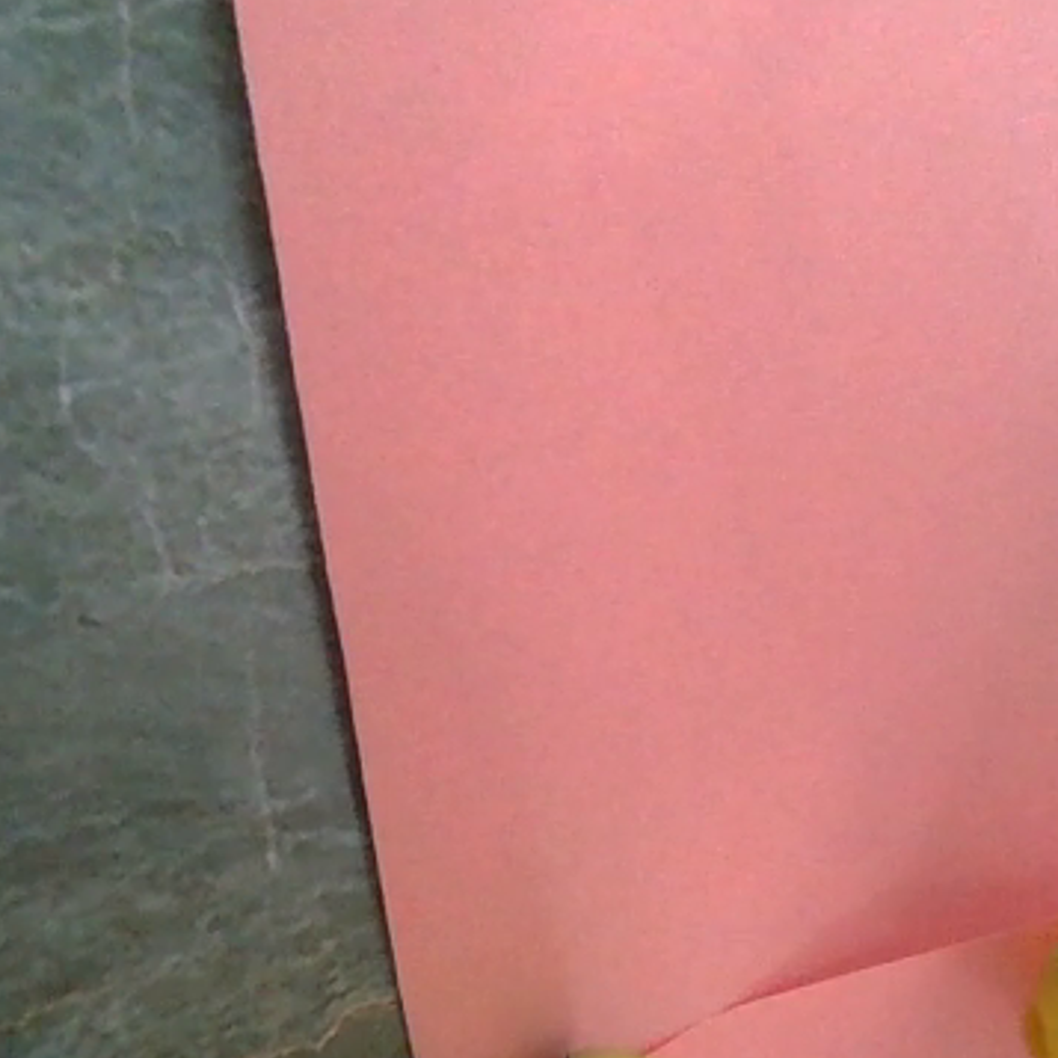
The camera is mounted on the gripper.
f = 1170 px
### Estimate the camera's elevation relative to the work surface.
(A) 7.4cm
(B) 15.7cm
(A)

